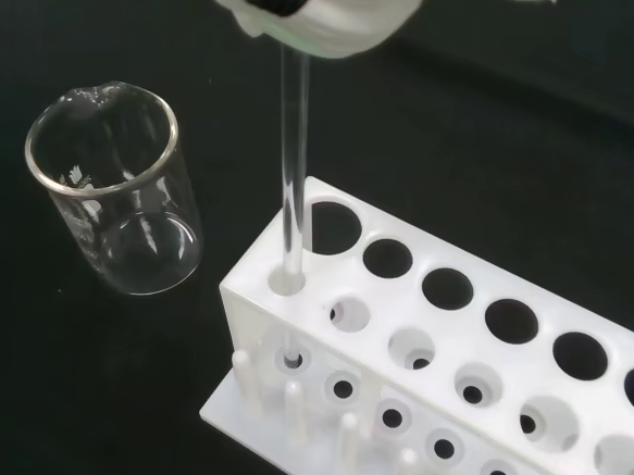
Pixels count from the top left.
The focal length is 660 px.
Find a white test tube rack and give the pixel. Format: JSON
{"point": [435, 350]}
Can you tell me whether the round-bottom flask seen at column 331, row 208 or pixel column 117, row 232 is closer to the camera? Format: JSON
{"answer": null}
